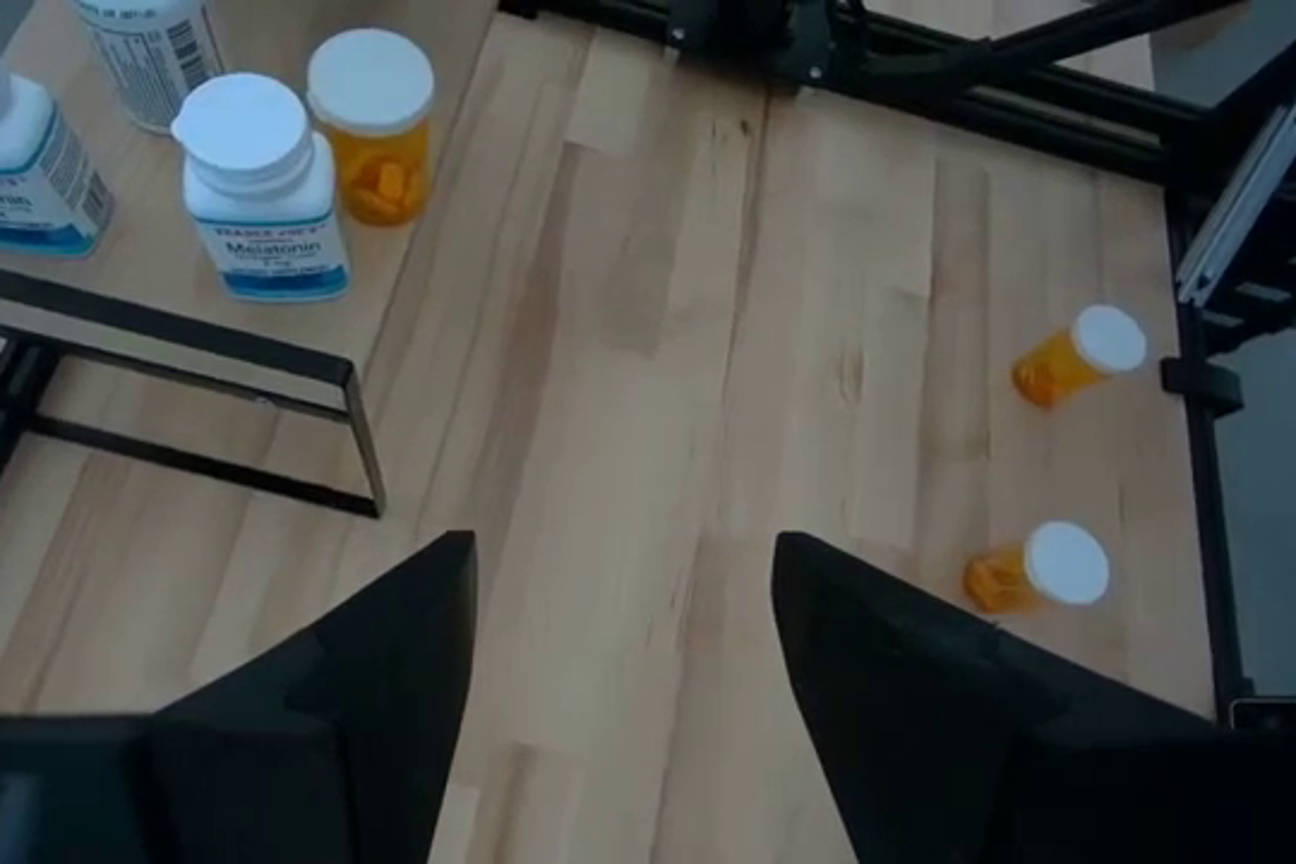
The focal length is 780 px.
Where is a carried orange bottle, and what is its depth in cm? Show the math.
Pixel: (1098, 349)
Edges: (1066, 330), (1091, 385)
Size in pixels = sqrt((1091 - 1066)^2 + (385 - 330)^2) = 60 px
Real size: about 3.9 cm
Depth = focal length * real size / size in pixels = 780 * 3.9 / 60 = 50.7 cm
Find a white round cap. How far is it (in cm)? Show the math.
Pixel: (373, 70)
Edges: (308, 82), (433, 82)
Size in pixels = 433 - 308 = 125 px
Real size: about 4.4 cm
Depth = focal length * real size / size in pixels = 780 * 4.4 / 125 = 27.5 cm
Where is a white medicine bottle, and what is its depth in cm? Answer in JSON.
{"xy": [154, 34], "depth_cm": 29.6}
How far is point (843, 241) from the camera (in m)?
0.558
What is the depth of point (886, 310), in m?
0.542
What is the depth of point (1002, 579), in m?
0.445
